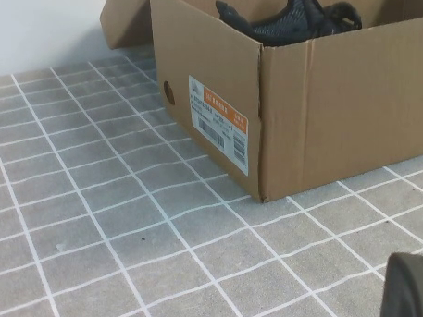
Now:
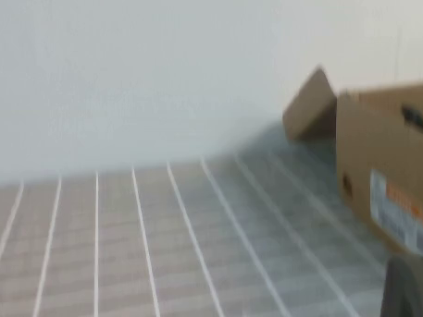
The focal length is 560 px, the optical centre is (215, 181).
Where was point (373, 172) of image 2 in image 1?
[190, 77]
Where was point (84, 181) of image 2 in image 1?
out of view
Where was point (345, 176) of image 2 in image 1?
[166, 83]
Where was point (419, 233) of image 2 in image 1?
[236, 139]
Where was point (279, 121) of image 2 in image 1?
[99, 27]
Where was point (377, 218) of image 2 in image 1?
[198, 127]
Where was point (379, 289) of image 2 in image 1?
[203, 201]
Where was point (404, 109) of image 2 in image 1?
[218, 4]
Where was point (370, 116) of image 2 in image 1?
[181, 16]
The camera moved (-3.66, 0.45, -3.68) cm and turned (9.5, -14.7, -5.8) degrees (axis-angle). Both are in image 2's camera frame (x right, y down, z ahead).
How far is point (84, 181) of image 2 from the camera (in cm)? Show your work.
Same point in image 1: out of view, so can't triangulate
Depth by eye ≈ 73.4 cm
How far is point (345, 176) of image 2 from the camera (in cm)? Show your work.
Same point in image 1: (166, 83)
Lens distortion: small
Corrected for the turn = (166, 83) rotated by (-9.5, 14.7, 5.8) degrees = (316, 179)
Shift in x = 316 − 345 = -29 px
Pixels from centre = 316 − 215 = 101 px
Depth = (focal length × move right − pixels from centre × move ahead) ÷ shift = (560 × (-3.66) − 101 × (-3.68)) ÷ (-29) = (-2049.6 − (-371.68)) ÷ (-29) = -1677.92 ÷ (-29) = 57.9 cm
